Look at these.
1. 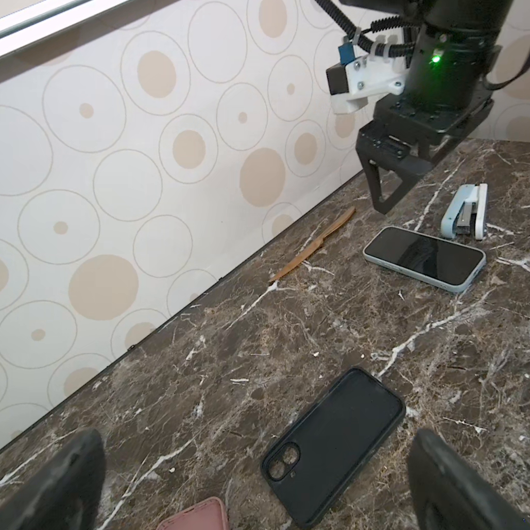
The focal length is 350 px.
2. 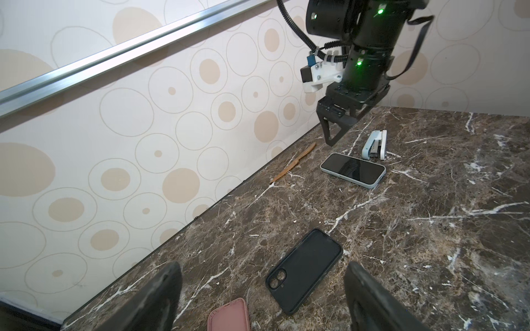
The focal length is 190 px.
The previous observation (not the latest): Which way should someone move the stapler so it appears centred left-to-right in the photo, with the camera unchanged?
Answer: left
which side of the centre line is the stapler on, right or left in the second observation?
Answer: right
